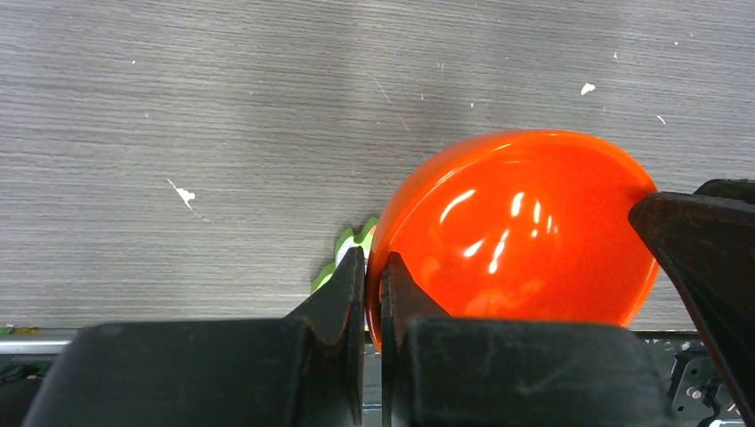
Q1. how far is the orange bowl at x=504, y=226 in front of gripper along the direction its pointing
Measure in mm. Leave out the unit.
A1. 19

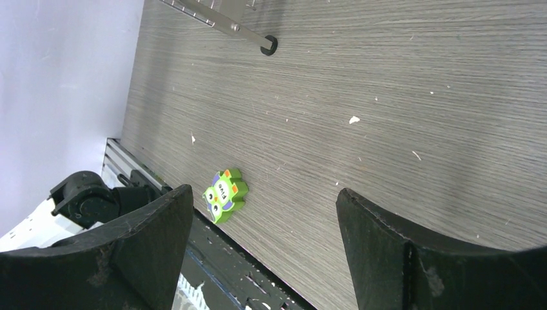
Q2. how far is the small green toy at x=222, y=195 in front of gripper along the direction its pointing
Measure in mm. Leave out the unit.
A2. 115

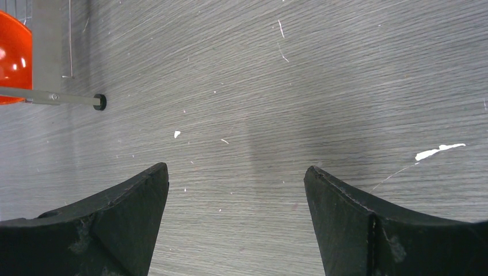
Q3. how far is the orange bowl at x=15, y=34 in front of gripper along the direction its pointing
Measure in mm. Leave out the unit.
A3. 209

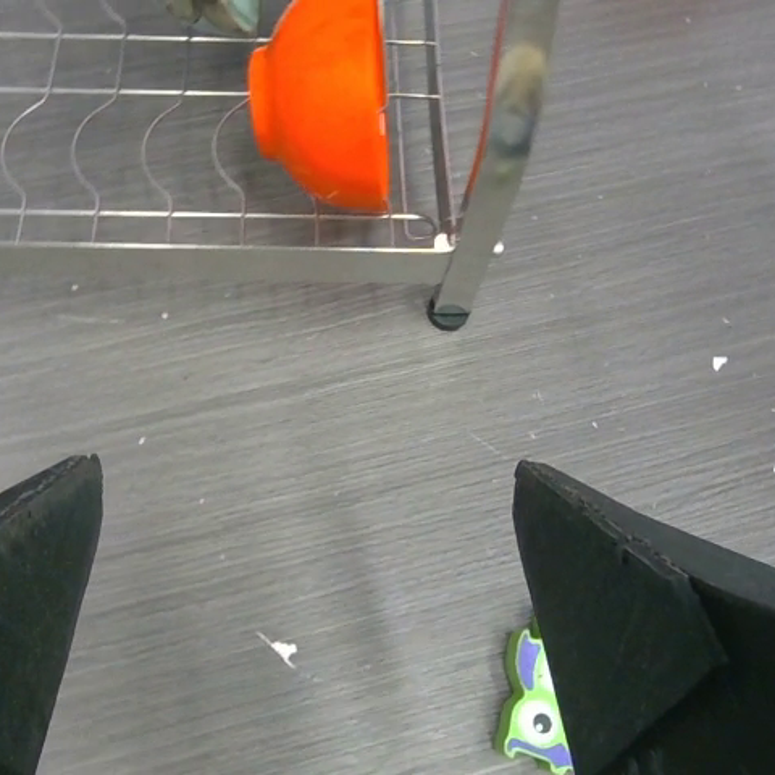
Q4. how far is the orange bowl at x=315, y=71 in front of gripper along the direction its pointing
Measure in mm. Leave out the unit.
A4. 214

